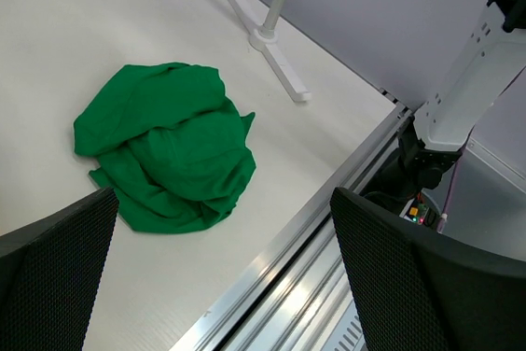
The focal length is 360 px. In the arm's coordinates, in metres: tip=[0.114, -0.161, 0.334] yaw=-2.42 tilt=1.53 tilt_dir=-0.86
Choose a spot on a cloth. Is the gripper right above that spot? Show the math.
Cloth: at (164, 133)
Spot straight below the gripper: (146, 342)
Offset right in the picture ≈ -0.017 m (as if seen from straight overhead; perspective puts the point's pixel right of the landing spot)
Offset up in the picture ≈ 0.238 m
Picture right, in the arm's axes = (cos(yaw), sin(yaw)) = (cos(-2.42), sin(-2.42)) = (-0.751, -0.661)
Picture up, in the arm's axes = (-sin(yaw), cos(yaw)) = (0.661, -0.751)
Move = offset right × picture right + offset up × picture up = -0.017 × (-0.751, -0.661) + 0.238 × (0.661, -0.751) = (0.170, -0.168) m
New position = tip + move = (0.114, -0.161) + (0.170, -0.168) = (0.284, -0.329) m
Distance to move = √(0.170² + (-0.168)²) = 0.239 m
Lined up (within 0.02 m)? 0.239 ≥ 0.02, so no
